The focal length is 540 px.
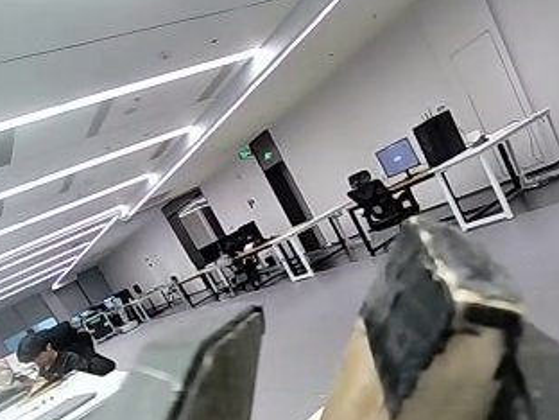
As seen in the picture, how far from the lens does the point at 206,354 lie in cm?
7.3

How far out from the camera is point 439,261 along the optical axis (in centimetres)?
6.9

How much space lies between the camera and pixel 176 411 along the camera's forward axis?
6.4 cm

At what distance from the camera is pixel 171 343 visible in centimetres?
7.5

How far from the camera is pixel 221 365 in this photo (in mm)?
74

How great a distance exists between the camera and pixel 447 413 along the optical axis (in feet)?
0.217

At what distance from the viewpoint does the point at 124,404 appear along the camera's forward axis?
0.066m

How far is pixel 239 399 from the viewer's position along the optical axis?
0.263 ft

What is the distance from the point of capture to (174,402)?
65 millimetres
